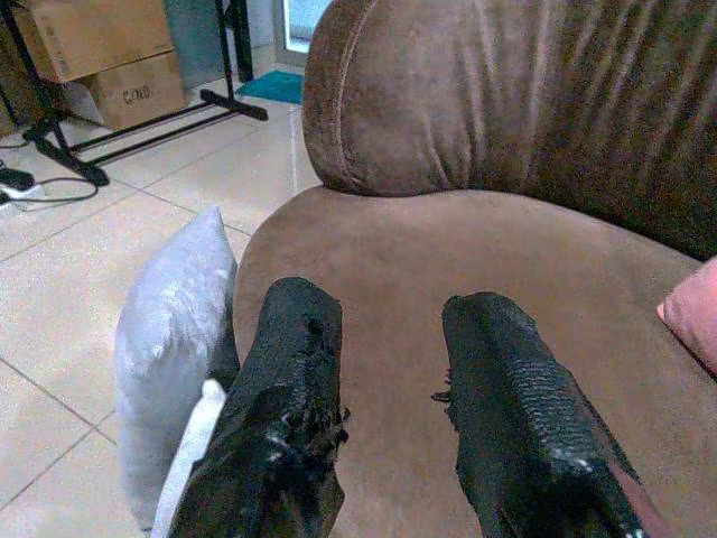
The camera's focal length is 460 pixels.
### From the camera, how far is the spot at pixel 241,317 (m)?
~0.455 m

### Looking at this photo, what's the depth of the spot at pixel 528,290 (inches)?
~17.6 in

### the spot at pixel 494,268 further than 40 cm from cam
Yep

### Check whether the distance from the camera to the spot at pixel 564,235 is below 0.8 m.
Yep

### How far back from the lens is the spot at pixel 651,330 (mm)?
~424 mm

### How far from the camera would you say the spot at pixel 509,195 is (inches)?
~25.3 in

